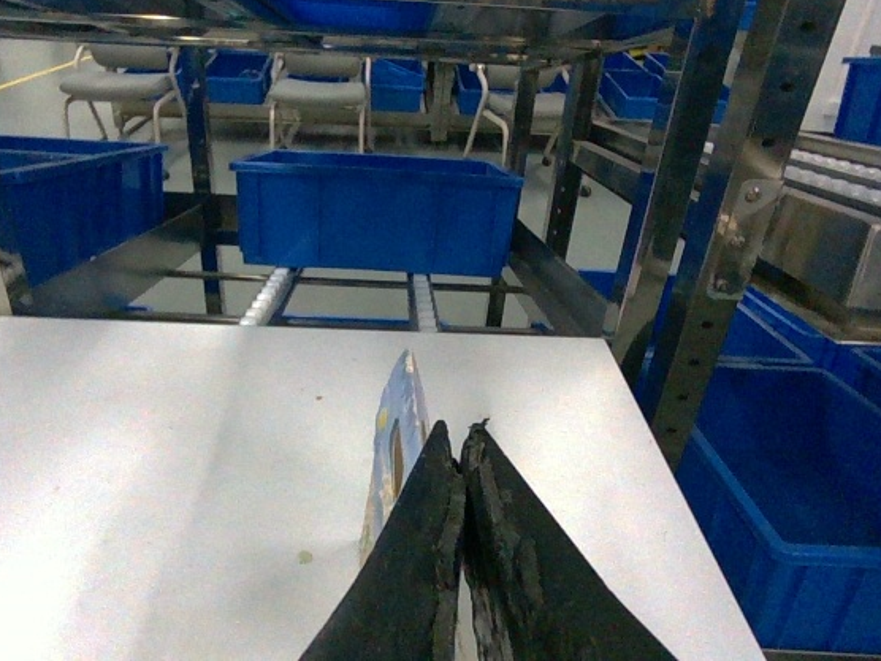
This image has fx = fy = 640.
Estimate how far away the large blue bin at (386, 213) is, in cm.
105.0
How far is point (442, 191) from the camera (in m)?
1.02
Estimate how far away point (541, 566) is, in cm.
7.1
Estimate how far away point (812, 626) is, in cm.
75.2
